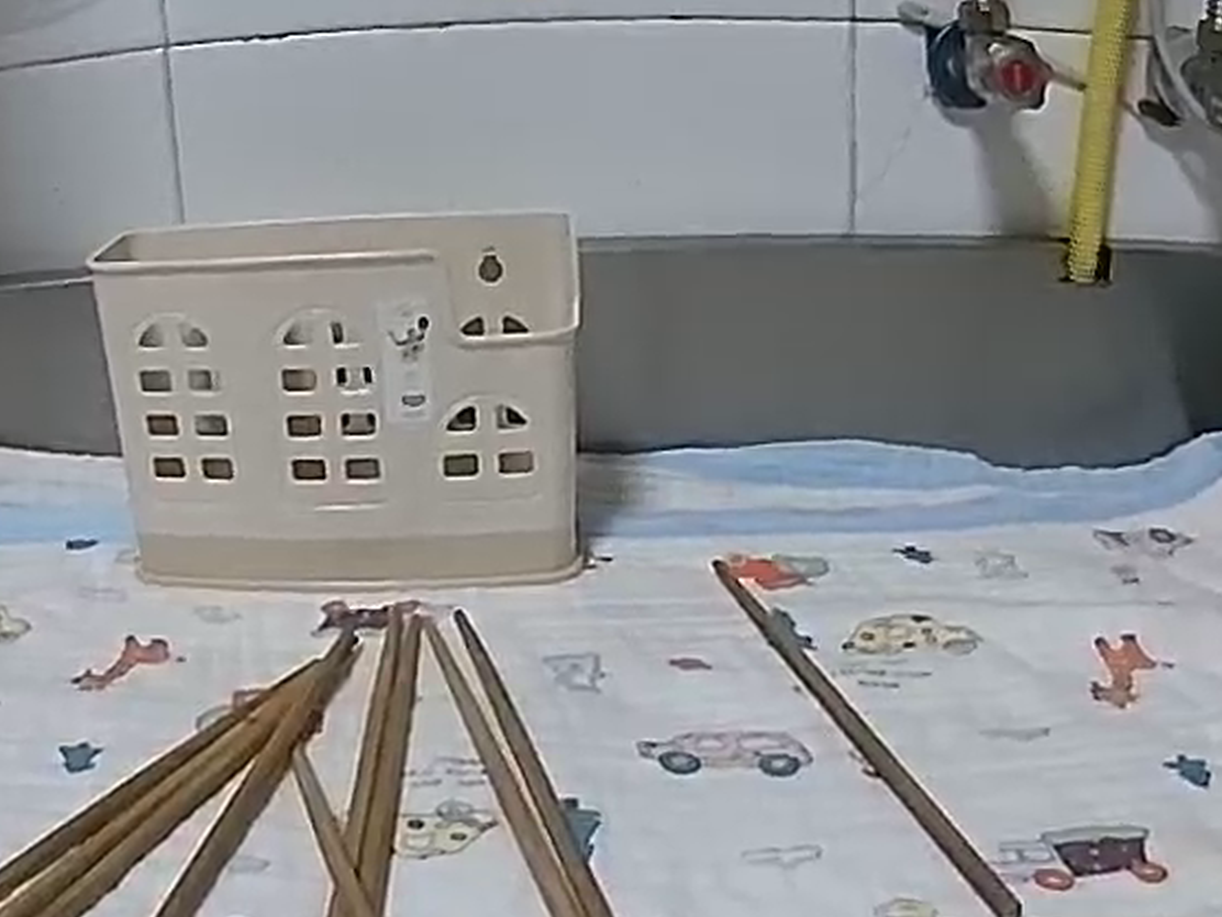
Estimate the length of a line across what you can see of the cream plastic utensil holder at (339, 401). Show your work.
Physical size ≈ 18.9 cm
Opposite edges: (116, 413), (573, 394)
Size in pixels = √((573 - 116)² + (413 - 394)²) = 457 px
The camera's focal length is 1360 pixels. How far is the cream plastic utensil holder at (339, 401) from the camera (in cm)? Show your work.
Depth = focal length · physical size / size in pixels = 1360 · 18.9 / 457 = 56.2 cm
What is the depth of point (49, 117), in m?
0.63
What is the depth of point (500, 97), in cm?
62.0
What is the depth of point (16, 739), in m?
0.47
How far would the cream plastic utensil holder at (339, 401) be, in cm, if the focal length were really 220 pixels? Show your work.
Depth = focal length · physical size / size in pixels = 220 · 18.9 / 457 = 9.1 cm
